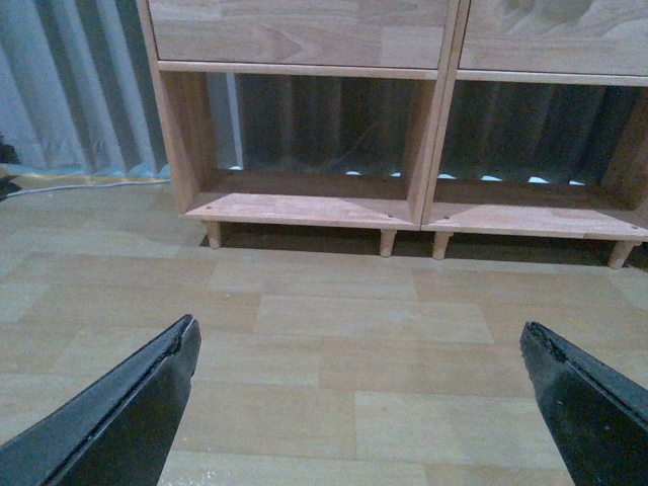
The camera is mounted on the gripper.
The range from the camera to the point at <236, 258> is 103.1 cm.
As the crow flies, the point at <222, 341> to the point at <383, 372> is 31.8 cm.
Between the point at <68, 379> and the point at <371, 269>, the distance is 66.8 cm.
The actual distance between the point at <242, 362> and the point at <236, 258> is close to 34.1 cm.
